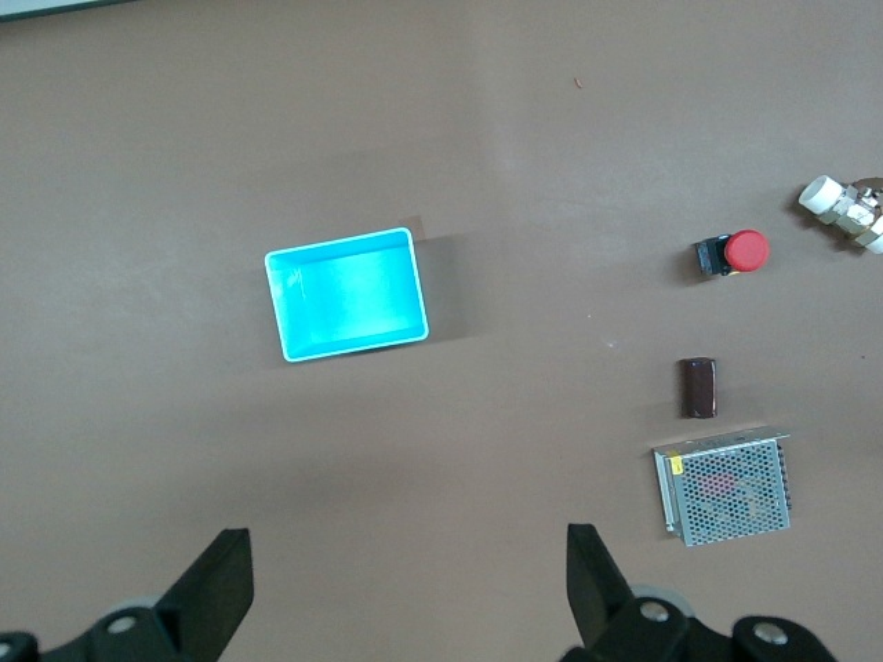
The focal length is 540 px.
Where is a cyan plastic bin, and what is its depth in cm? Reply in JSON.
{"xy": [348, 295], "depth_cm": 58.0}
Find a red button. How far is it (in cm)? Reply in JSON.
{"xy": [747, 251], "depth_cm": 48.6}
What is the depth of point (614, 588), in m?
0.116
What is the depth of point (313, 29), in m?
0.558
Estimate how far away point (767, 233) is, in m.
0.557
